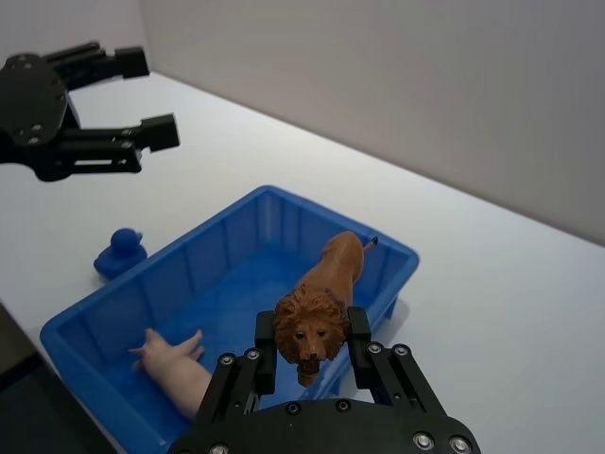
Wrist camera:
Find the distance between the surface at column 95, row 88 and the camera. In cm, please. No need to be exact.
77

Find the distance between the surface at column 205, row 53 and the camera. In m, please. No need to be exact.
0.75

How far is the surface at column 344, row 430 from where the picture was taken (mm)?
102

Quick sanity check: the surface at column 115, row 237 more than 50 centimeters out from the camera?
No.

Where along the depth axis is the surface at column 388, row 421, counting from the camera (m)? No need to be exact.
0.10

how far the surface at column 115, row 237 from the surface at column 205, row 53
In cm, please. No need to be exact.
54

